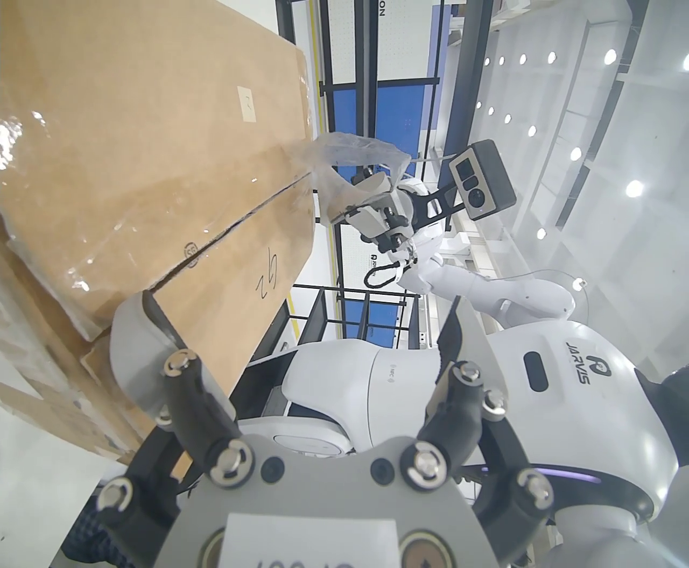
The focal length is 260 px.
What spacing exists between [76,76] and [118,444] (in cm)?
14.4

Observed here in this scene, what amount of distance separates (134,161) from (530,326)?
0.559m

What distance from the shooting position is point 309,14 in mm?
2110

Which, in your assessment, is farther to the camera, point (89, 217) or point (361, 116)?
point (361, 116)

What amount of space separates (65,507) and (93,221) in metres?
0.310

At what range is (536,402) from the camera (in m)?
0.338

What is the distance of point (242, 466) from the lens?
0.055 m

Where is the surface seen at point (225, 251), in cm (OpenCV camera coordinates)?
(-6.5, -2.4, 16.2)

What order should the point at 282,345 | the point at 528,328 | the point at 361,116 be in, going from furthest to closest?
the point at 282,345 > the point at 361,116 > the point at 528,328

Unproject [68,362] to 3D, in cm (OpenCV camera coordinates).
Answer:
(-9.0, 2.5, 8.2)

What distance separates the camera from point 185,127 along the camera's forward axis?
118 millimetres

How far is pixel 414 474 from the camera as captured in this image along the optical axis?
0.170 feet

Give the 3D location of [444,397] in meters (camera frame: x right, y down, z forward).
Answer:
(0.034, 0.032, 0.076)

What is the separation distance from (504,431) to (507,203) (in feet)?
0.737

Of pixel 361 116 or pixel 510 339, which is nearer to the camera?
pixel 510 339

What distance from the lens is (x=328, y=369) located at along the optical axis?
529 mm

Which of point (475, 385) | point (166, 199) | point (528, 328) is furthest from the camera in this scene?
point (528, 328)

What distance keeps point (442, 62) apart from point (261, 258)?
3028 millimetres

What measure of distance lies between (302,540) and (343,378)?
47.6 centimetres

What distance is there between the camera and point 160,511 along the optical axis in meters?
0.064

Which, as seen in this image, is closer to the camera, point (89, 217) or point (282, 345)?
point (89, 217)

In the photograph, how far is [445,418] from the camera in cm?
6.9

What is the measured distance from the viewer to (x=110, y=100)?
0.276 ft
